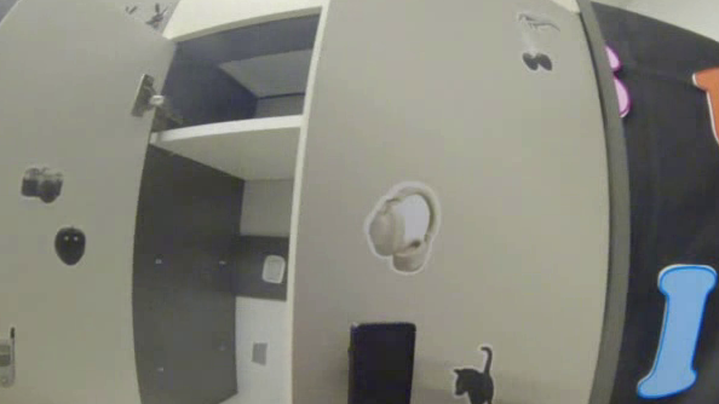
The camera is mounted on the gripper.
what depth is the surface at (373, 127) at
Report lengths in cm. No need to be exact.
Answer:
20 centimeters
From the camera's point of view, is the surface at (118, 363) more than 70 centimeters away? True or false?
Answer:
False
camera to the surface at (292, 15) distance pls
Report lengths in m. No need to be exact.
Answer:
0.40 meters
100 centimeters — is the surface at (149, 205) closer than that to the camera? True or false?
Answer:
True
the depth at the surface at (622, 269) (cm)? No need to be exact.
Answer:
27 centimeters
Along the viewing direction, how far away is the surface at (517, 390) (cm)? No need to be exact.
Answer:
22 centimeters
